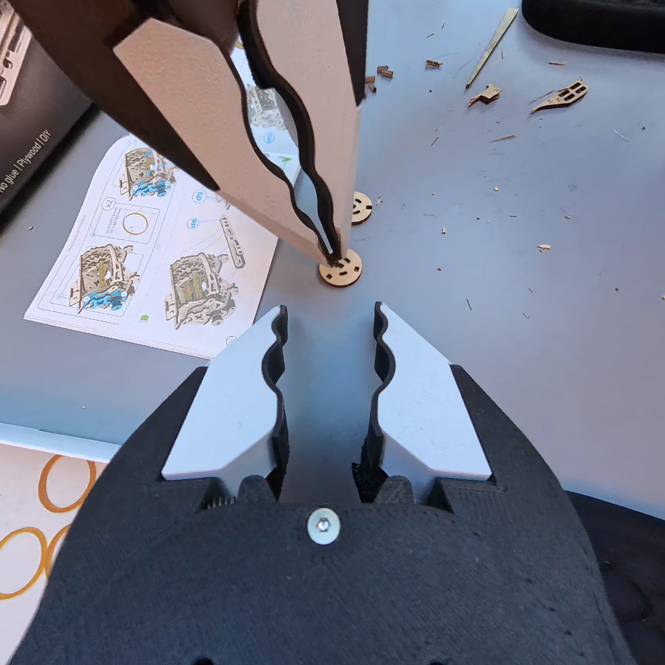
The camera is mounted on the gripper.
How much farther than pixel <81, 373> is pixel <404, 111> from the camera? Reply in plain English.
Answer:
Just about 0.051 metres.
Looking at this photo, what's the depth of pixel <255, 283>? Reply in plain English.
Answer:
About 0.170 metres from the camera.
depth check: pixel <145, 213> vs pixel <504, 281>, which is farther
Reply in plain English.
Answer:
The more distant is pixel <145, 213>.
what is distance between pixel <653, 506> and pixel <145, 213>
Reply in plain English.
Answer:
That's roughly 0.319 metres.
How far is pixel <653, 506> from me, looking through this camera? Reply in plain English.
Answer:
Looks like 0.124 metres.
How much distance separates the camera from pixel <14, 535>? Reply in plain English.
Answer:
It's roughly 0.134 metres from the lens.
